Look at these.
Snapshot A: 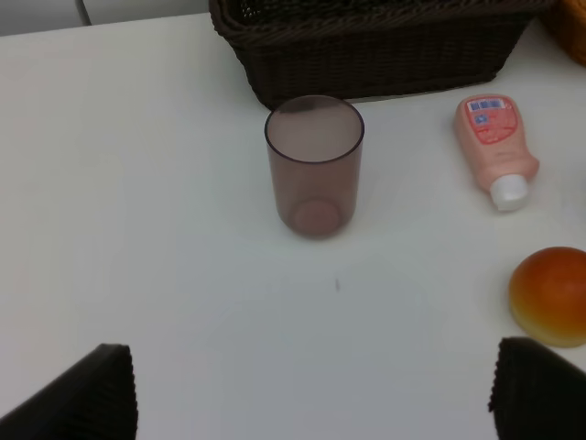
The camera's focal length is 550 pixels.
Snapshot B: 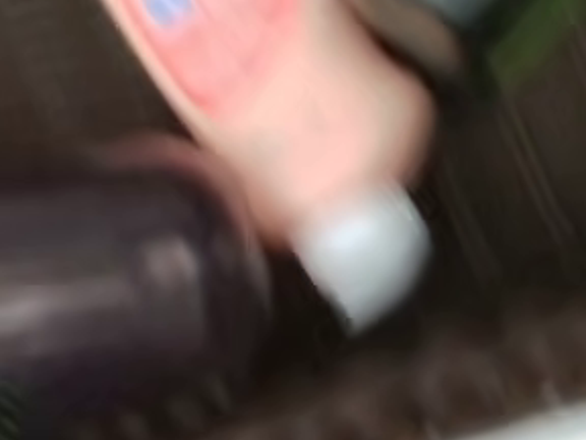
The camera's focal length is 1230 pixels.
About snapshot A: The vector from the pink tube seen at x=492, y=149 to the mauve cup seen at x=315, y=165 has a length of 169 mm.
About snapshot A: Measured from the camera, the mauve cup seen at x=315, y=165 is 357 mm away.
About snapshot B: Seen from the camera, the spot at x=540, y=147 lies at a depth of 285 mm.
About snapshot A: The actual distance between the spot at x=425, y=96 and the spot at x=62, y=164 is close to 339 mm.
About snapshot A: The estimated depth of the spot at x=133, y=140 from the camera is 508 mm.
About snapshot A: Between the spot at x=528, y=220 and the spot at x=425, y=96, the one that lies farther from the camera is the spot at x=425, y=96.
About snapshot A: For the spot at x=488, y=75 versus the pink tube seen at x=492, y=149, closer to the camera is the pink tube seen at x=492, y=149.
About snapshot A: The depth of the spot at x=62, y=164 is 491 mm.
